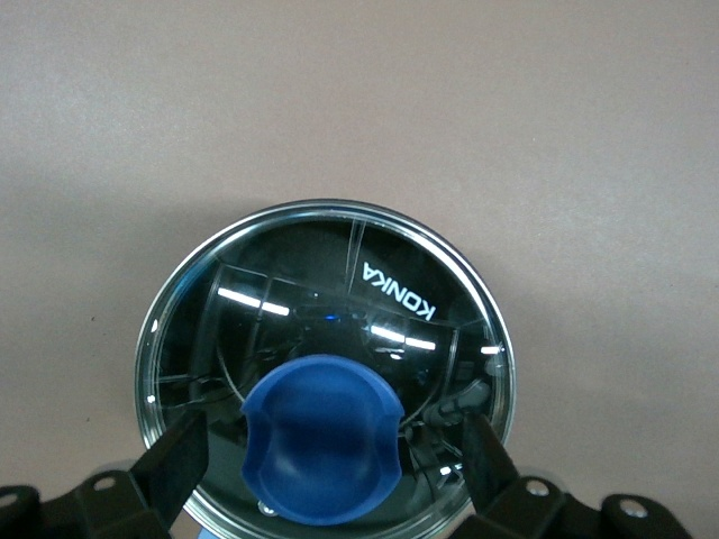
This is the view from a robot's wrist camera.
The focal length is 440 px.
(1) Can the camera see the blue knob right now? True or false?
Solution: True.
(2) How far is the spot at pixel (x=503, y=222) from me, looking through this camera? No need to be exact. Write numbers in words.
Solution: Twenty-seven centimetres.
